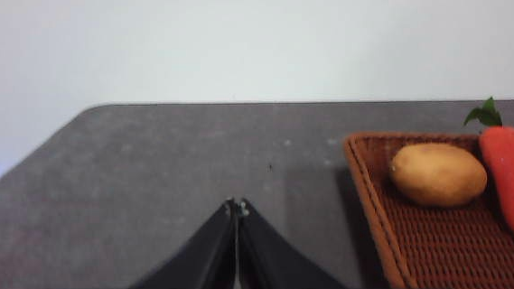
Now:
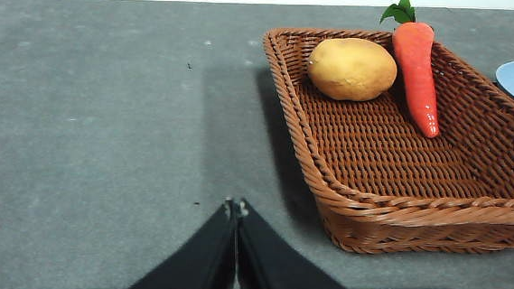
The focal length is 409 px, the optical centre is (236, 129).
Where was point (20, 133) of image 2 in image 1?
[121, 233]
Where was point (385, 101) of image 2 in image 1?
[478, 209]
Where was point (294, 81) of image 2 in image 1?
[376, 187]
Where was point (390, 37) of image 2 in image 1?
[477, 141]
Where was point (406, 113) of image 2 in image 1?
[502, 222]
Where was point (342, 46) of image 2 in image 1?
[426, 153]
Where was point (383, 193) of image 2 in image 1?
out of view
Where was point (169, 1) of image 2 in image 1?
[251, 102]
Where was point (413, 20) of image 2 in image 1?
[500, 124]
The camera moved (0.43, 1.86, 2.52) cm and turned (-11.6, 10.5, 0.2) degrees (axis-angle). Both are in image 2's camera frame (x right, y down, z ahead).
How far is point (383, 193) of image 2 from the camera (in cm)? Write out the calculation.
In image 1: out of view, so can't triangulate
Estimated depth ≈ 30.9 cm
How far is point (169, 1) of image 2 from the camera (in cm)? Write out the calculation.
In image 1: (251, 102)
Lens distortion: small
Without the rotation = (251, 102) rotated by (11.6, -10.5, -0.2) degrees = (174, 16)
Shift in y = 16 - 1 = 15 px
Pixels from centre = 16 - 129 = -113 px
Depth = (focal length · move down - pixels from centre · move ahead) / shift = (409 · 1.86 - (-113) · 2.52) / 15 = (760.74 - (-284.76)) / 15 = 1045.5 / 15 = 69.7 cm
